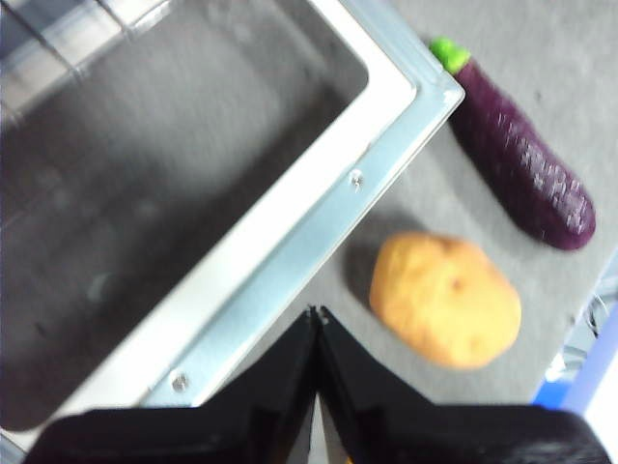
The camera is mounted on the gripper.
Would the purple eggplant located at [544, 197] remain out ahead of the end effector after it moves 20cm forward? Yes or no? no
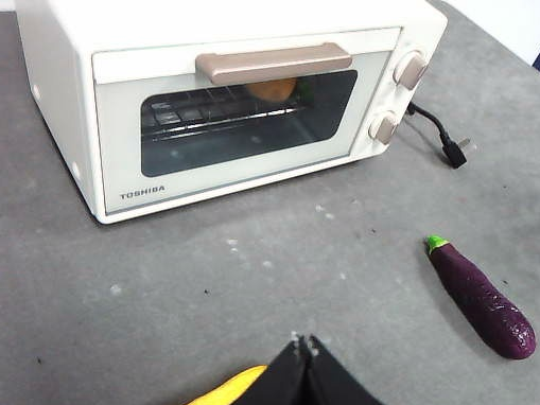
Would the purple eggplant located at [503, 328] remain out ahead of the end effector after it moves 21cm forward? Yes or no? yes
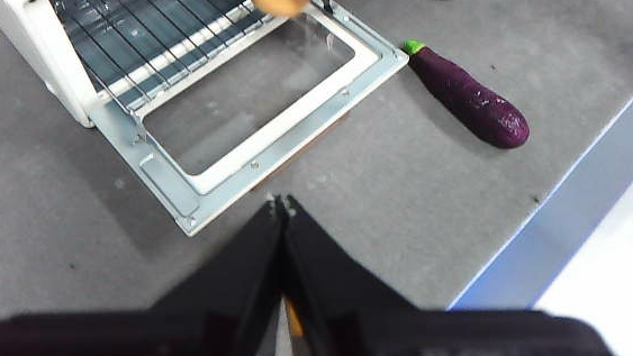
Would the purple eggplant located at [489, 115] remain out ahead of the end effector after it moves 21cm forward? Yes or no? yes
